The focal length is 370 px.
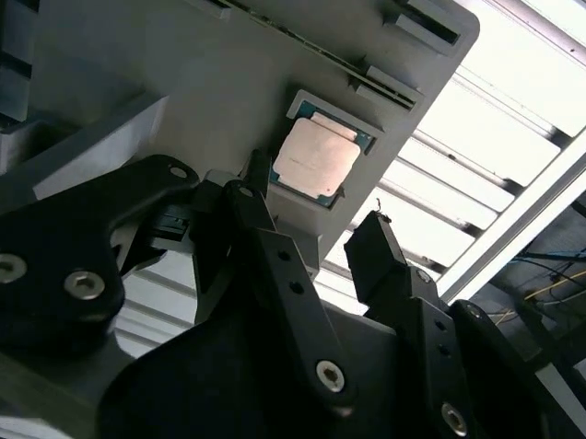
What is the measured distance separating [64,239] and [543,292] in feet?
5.360

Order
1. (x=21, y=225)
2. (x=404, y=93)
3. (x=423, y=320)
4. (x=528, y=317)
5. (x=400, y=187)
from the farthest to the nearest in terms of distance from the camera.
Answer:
(x=528, y=317)
(x=400, y=187)
(x=404, y=93)
(x=423, y=320)
(x=21, y=225)

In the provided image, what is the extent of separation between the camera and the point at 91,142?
0.481ft

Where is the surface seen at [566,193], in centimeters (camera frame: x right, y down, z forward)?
(18.6, -1.8, 24.6)

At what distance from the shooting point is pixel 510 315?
4.617 ft

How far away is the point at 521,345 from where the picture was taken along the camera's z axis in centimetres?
150.7

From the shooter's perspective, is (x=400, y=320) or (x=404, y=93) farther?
(x=404, y=93)

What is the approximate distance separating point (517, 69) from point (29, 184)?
0.244 metres

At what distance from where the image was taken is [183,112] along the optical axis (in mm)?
219

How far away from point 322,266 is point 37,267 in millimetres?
238

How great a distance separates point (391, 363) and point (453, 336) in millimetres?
21

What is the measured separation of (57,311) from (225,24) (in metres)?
0.182

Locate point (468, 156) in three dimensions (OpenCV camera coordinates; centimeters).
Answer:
(11.5, -4.1, 23.7)

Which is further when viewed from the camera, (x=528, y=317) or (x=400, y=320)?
(x=528, y=317)

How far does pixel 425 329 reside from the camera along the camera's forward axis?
3.39 inches

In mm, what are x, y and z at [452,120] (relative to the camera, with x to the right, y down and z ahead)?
(99, -62, 224)

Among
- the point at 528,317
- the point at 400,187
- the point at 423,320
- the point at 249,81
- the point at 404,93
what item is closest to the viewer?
the point at 423,320

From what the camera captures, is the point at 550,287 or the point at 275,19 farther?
the point at 550,287

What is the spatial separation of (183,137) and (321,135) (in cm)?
8.6

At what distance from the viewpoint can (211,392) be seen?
59mm

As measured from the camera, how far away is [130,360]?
62 mm

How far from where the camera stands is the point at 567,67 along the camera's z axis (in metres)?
0.207

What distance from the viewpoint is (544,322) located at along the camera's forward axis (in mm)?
1430
